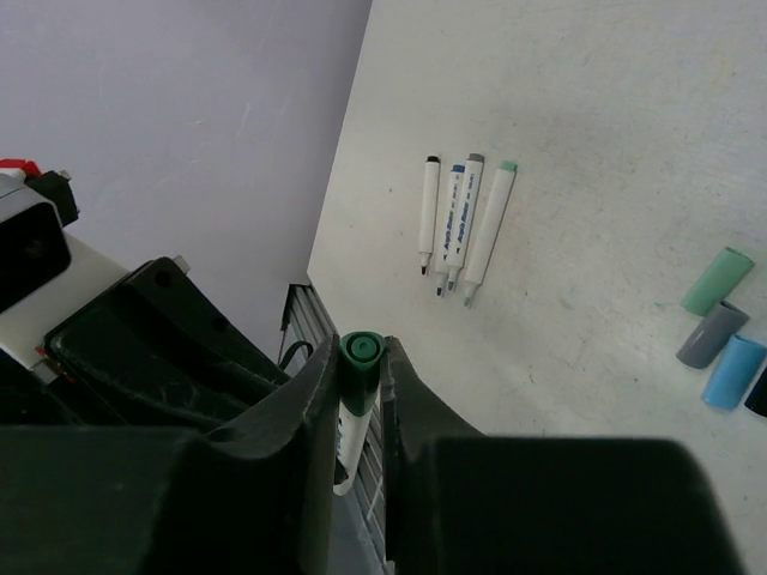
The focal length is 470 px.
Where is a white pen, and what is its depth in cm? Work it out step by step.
Position in the image: (507, 170)
Edge pixels: (465, 306), (509, 162)
Size in pixels = √((509 - 465)² + (306 - 162)²) = 151 px
True size ≈ 11.2 cm
Depth = focal length × true size / size in pixels = 470 × 11.2 / 151 = 34.9 cm
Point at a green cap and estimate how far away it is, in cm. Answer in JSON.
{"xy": [363, 347], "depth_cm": 12.9}
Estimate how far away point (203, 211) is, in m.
0.766
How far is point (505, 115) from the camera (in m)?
0.361
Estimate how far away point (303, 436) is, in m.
0.074
